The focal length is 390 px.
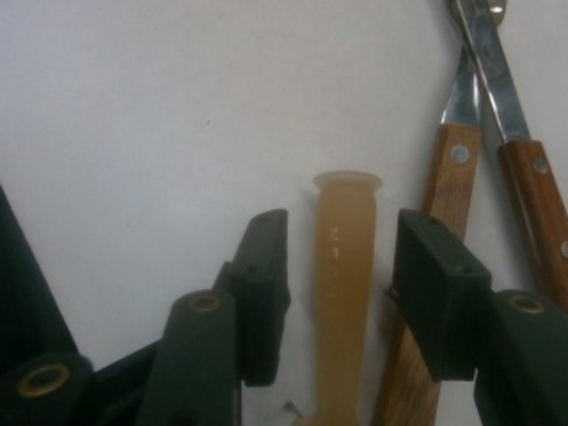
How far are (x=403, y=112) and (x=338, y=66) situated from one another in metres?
0.029

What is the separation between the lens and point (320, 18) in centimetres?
14.5

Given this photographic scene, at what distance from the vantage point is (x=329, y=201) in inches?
4.49

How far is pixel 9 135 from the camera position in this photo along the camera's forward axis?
0.137m

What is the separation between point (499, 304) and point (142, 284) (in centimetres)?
10.2

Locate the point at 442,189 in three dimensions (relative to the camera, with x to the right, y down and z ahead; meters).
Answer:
(0.049, -0.007, 0.115)

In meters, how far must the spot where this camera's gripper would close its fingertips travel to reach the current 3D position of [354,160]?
0.033

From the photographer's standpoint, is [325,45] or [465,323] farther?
[325,45]

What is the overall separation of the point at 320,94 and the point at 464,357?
10.0 cm

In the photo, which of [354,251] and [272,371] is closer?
[272,371]

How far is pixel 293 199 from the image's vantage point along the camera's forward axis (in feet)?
0.424

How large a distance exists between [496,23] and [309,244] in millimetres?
109

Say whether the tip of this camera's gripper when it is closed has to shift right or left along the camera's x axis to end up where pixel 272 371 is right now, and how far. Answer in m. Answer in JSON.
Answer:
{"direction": "left", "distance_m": 0.018}

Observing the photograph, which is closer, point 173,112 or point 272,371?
point 272,371

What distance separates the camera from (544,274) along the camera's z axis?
0.111 metres

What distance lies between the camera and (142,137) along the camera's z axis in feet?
0.445

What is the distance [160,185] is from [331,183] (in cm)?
5.7

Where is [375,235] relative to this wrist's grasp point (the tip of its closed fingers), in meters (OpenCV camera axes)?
(0.012, 0.000, 0.002)

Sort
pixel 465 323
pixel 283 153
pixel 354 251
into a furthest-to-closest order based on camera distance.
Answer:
pixel 283 153
pixel 354 251
pixel 465 323

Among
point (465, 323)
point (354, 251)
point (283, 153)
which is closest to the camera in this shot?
point (465, 323)

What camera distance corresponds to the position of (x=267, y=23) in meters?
0.145

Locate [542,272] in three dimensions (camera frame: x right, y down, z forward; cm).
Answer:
(7.8, 1.8, 11.1)

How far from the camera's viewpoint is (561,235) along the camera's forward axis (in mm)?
110

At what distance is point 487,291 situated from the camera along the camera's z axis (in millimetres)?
65

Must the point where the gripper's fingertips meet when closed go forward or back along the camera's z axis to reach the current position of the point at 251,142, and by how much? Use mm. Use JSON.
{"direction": "forward", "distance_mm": 23}

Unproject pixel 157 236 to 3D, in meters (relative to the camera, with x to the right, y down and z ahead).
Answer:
(-0.041, 0.008, 0.128)

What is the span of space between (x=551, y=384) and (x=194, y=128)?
12.2 centimetres
